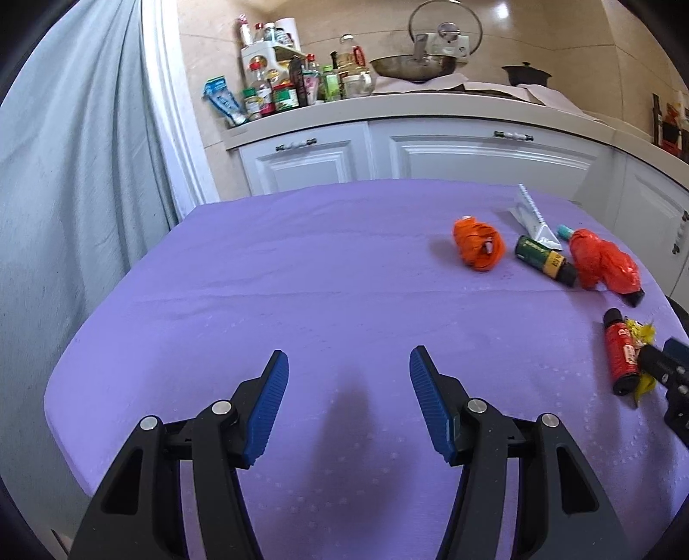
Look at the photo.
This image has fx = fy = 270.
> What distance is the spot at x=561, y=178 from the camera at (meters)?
0.533
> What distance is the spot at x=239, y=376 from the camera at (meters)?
0.167
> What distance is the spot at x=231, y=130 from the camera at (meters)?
0.607
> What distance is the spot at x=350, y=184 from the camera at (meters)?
0.433
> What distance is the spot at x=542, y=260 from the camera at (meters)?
0.194
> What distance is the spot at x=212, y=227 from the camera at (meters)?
0.396
